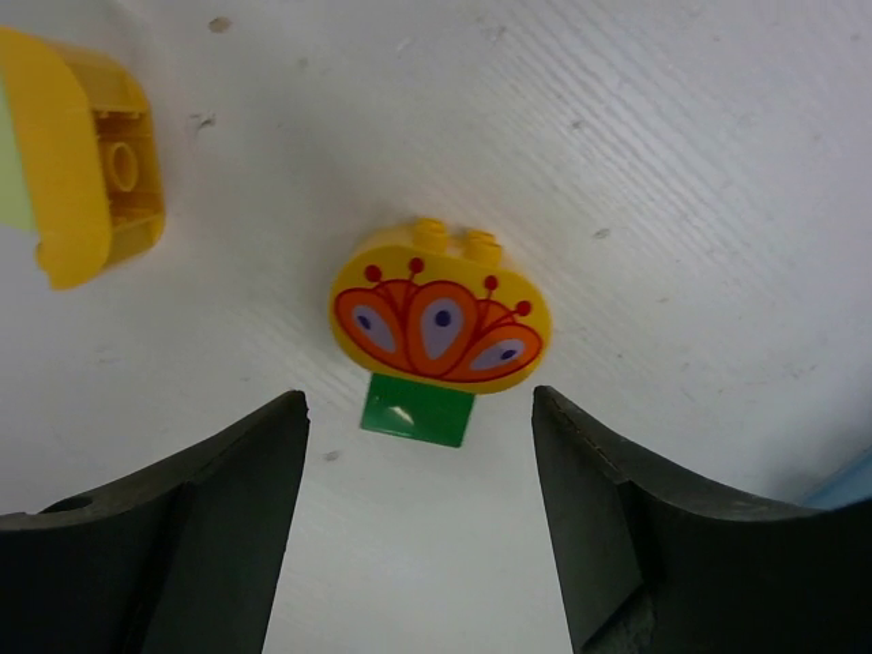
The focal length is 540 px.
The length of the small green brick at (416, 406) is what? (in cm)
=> 3.1 cm
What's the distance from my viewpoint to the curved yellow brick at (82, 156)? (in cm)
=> 13.1 cm
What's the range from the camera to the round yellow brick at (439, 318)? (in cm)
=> 14.9 cm
